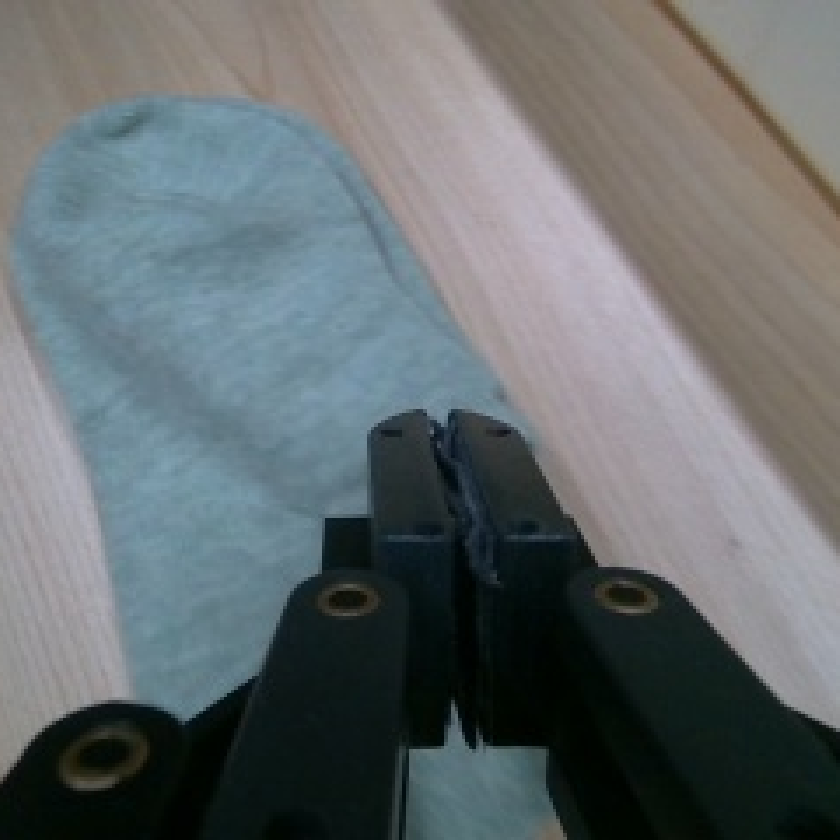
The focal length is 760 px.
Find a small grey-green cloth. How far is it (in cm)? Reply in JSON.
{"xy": [236, 316], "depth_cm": 15.5}
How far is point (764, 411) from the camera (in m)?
0.14
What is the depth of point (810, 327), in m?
0.15
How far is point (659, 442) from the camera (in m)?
0.14
